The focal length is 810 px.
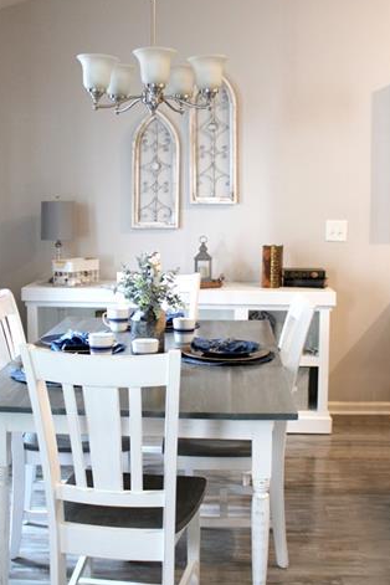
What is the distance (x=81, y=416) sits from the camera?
2.48m

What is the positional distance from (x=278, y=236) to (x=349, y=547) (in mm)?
2263

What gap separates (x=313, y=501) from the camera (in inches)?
145

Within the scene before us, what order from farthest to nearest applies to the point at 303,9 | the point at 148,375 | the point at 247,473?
the point at 303,9 → the point at 247,473 → the point at 148,375

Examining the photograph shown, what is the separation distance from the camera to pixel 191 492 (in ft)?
8.36

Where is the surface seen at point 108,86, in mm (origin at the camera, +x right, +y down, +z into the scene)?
(-329, -785, 3055)

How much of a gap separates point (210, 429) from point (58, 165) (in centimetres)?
305

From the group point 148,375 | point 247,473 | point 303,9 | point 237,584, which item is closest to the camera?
point 148,375

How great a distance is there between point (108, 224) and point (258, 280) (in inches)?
39.9

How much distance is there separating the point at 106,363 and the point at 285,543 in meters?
1.32

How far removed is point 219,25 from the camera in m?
4.91

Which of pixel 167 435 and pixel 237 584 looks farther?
pixel 237 584

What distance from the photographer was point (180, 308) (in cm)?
378

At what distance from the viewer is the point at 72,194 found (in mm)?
5109

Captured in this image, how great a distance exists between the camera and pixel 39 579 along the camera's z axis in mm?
2907

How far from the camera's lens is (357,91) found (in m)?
4.91

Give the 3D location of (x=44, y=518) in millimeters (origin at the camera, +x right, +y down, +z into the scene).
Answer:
(-543, 813, 2893)

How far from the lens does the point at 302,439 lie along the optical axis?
4595 mm

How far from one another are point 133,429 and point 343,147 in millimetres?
3238

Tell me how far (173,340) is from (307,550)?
968 millimetres

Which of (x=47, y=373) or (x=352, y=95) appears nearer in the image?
(x=47, y=373)

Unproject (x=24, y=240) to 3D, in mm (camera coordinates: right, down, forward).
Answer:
(-1096, -335, 5131)
